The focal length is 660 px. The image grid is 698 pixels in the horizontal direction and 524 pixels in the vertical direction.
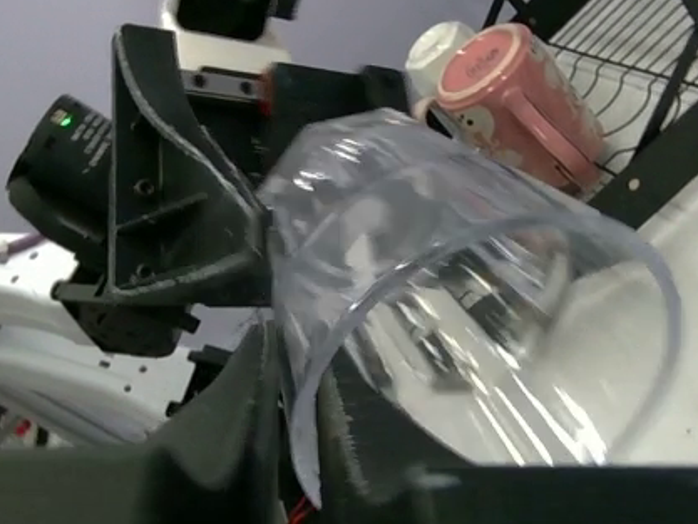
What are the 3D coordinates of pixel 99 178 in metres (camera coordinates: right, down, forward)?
(-0.111, -0.037, 0.286)

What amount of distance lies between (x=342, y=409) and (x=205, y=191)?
0.10 meters

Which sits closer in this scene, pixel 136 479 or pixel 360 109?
pixel 136 479

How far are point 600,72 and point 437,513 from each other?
2.092 feet

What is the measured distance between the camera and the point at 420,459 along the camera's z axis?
8.0 centimetres

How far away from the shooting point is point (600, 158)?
0.54 m

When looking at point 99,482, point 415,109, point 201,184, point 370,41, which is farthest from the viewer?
point 370,41

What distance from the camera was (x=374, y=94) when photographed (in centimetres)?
27.6

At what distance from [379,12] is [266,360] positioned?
666mm

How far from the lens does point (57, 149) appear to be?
0.939 feet

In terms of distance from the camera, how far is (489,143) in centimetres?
51.8

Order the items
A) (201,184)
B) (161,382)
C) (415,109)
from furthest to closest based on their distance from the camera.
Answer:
(415,109), (161,382), (201,184)

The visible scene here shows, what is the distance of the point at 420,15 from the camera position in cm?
73.2

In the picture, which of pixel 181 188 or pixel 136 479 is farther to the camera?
pixel 181 188

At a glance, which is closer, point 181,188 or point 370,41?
point 181,188

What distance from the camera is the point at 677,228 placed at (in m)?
0.47

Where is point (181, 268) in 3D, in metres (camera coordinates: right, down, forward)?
(-0.048, 0.002, 0.185)

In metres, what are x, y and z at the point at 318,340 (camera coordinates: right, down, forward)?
(-0.006, 0.014, 0.121)

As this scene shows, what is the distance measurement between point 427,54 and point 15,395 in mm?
458

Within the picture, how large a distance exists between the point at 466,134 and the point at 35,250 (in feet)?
1.08

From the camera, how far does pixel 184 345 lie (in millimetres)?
517

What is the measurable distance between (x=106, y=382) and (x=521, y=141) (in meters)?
0.36

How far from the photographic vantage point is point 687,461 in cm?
37.7
